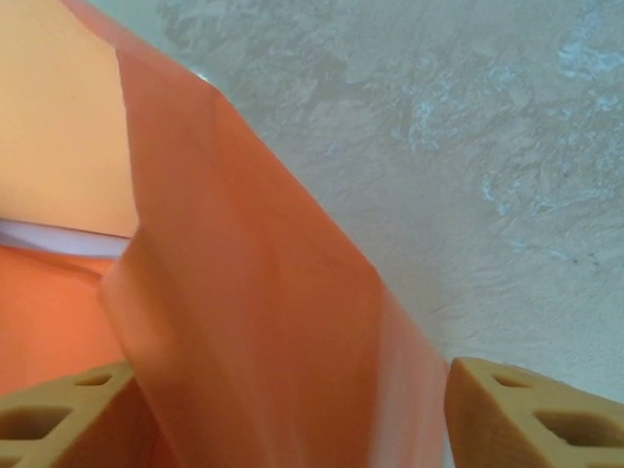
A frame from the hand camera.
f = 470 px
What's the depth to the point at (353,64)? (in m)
0.268 m
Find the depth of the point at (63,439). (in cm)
6.4 cm
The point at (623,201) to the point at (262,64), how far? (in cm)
21.1 cm
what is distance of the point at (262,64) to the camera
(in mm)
292 mm
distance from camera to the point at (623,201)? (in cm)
20.5 cm
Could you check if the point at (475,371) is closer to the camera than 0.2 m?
Yes
